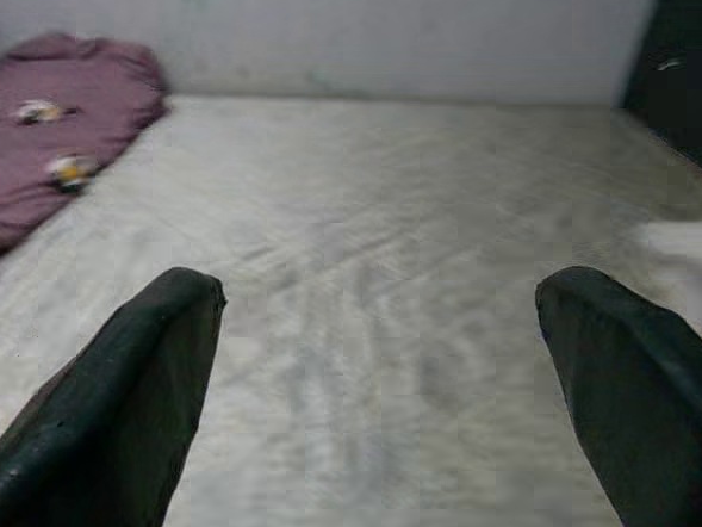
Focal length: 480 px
| the point at 572,247 depth from viewpoint | 791 mm |
| the point at 229,398 depth from viewpoint | 540 mm |
| the point at 181,255 depth from viewpoint | 746 mm |
| the point at 514,166 depth from viewpoint | 1014 mm |
| the point at 124,203 depth from viewpoint | 873 mm |
| the point at 174,314 depth from viewpoint | 79 mm |
